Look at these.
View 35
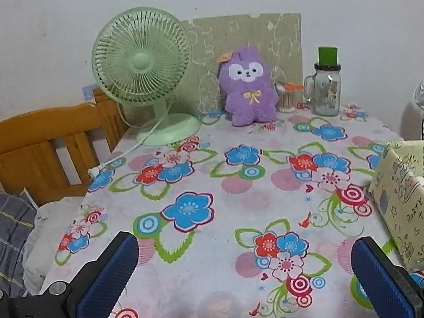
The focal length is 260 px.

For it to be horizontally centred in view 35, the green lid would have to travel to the left.
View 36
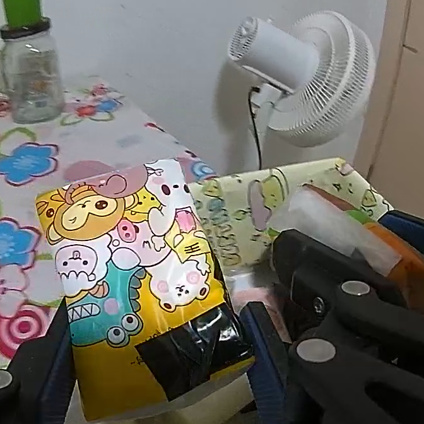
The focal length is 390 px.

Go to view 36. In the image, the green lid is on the left.
